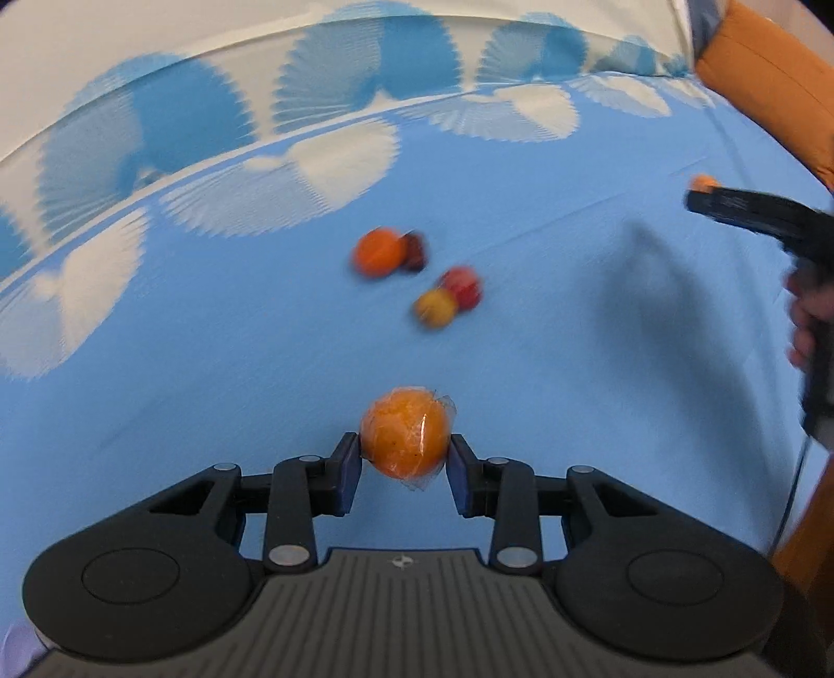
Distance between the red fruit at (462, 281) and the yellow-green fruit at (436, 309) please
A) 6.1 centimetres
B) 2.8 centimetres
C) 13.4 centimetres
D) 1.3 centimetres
B)
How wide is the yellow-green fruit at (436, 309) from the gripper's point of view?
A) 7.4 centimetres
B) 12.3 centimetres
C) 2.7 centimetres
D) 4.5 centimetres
C)
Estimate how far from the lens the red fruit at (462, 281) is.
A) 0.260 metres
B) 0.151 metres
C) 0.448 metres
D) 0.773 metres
A)
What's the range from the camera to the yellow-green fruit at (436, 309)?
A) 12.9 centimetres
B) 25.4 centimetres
B)
